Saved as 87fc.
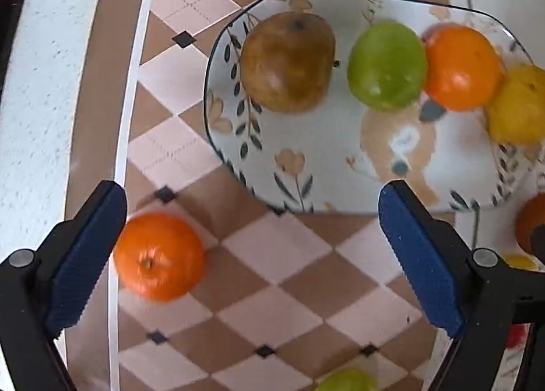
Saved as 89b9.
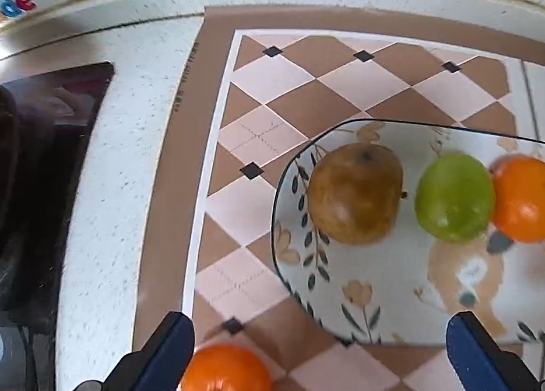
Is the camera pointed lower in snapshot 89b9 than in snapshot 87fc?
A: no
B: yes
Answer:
A
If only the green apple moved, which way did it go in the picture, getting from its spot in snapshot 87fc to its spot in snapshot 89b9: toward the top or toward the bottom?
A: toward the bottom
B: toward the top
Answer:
A
